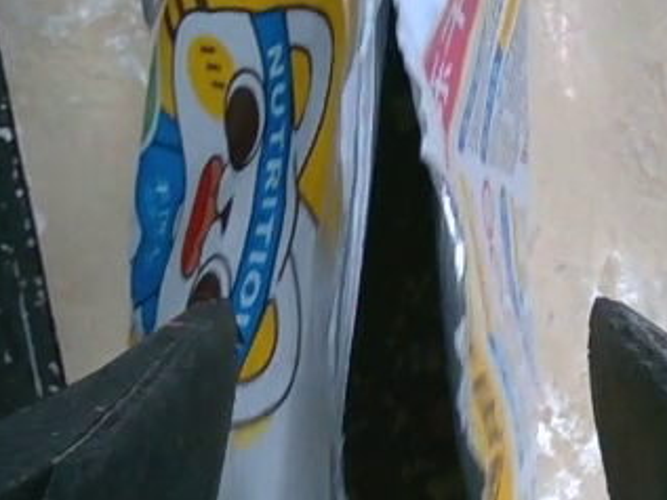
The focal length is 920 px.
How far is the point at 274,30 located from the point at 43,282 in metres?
0.26

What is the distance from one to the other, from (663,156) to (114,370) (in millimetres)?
394

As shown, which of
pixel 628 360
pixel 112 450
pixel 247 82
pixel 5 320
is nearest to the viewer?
pixel 112 450

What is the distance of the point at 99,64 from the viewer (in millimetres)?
436

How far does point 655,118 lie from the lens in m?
0.45

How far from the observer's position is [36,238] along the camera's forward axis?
0.43m

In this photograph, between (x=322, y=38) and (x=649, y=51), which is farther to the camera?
(x=649, y=51)

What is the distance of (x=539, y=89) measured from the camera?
446 mm

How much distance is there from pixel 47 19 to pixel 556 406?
304 mm

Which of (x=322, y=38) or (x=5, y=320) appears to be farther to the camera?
(x=5, y=320)

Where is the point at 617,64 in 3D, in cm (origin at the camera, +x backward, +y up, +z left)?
(-45.0, 9.5, -14.5)

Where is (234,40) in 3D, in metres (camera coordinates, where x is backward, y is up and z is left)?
(-0.220, 0.050, 0.023)

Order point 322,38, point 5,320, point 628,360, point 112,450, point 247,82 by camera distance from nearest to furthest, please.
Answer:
point 112,450, point 628,360, point 322,38, point 247,82, point 5,320

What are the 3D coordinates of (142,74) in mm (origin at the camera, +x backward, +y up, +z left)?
(-437, 83, 89)

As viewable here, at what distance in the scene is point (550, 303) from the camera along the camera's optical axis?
44.1 centimetres

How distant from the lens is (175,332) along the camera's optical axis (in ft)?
0.41

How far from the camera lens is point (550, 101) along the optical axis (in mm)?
446

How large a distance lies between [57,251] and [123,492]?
353 millimetres

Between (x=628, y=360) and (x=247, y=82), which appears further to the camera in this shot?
(x=247, y=82)

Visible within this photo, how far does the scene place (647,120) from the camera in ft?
1.47

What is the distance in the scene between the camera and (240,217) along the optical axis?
0.712ft

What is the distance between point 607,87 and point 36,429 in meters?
0.41

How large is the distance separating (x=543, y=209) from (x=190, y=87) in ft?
0.81
